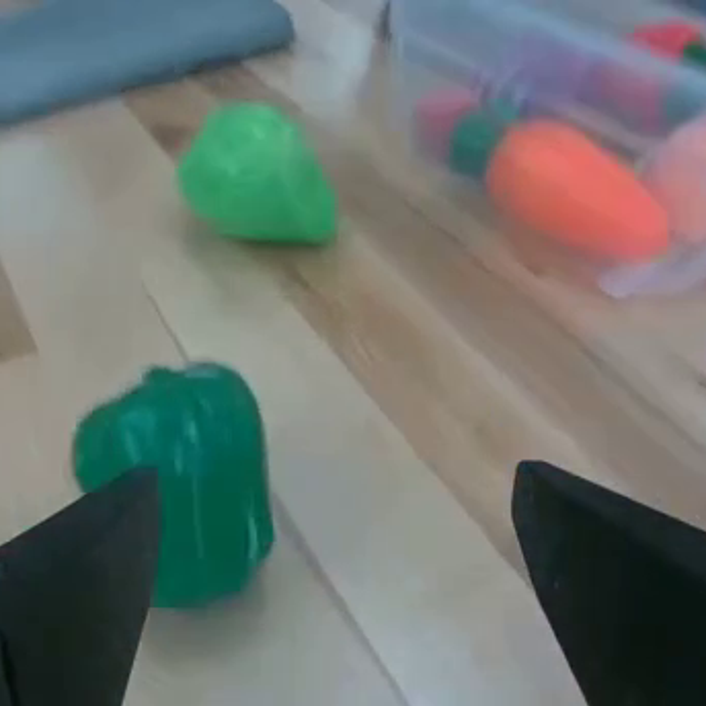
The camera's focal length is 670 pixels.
distance, fingertips to the dark green toy seen at (179, 427) ... 48 millimetres
